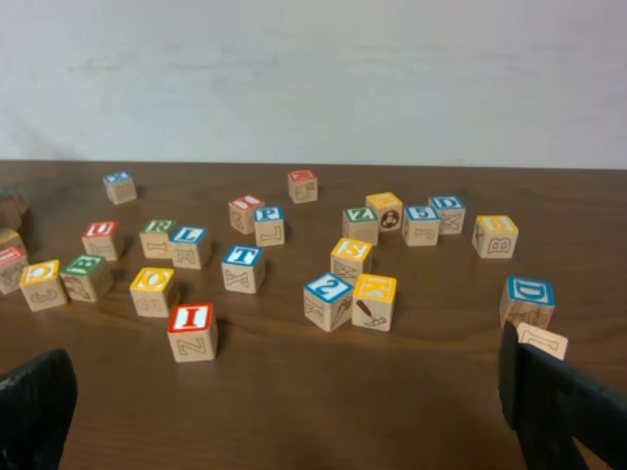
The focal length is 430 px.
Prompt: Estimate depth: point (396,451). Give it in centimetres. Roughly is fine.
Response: about 25 centimetres

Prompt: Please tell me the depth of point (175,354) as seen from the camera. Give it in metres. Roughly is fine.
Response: about 0.30 metres

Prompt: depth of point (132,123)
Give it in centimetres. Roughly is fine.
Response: about 62 centimetres

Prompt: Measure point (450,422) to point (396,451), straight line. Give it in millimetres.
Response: about 40 millimetres

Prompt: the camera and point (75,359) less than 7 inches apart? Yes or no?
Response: no

